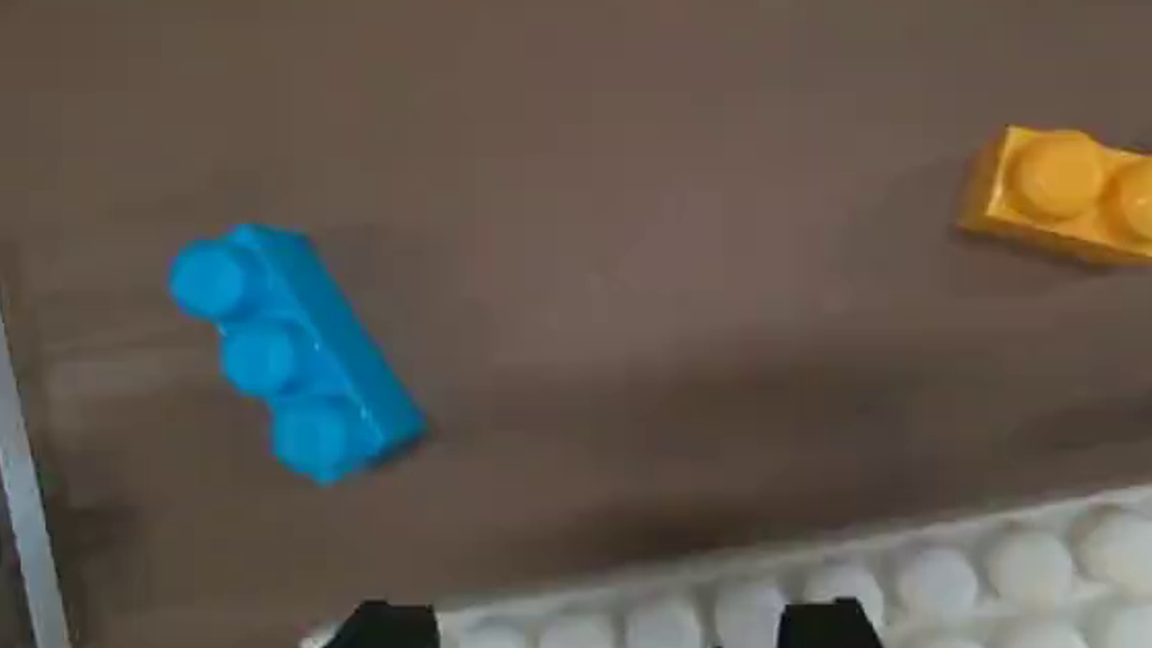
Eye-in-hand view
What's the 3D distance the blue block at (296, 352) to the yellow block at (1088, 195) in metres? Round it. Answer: 0.26
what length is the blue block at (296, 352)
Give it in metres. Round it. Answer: 0.09
